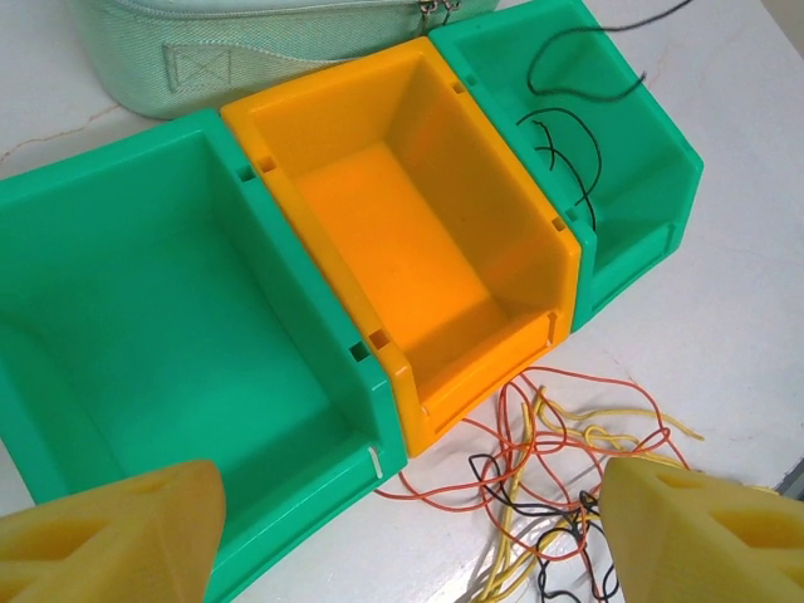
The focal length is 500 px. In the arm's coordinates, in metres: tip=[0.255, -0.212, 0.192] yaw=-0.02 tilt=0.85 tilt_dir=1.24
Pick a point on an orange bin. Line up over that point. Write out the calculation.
Orange bin: pixel (447, 256)
Going straight down, the gripper lands at: (312, 482)
Offset right in the picture ≈ 0.083 m
Offset up in the picture ≈ 0.132 m
Picture right, in the arm's axes = (cos(yaw), sin(yaw)) = (cos(-0.02), sin(-0.02)) = (1.000, -0.020)
Picture up, in the arm's axes = (-sin(yaw), cos(yaw)) = (0.020, 1.000)
Move = offset right × picture right + offset up × picture up = 0.083 × (1.000, -0.020) + 0.132 × (0.020, 1.000) = (0.086, 0.130) m
New position = tip + move = (0.255, -0.212) + (0.086, 0.130) = (0.341, -0.082) m
Length of the move = √(0.086² + 0.130²) = 0.156 m
Lined up before moving (within 0.02 m)? 0.156 ≥ 0.02, so no
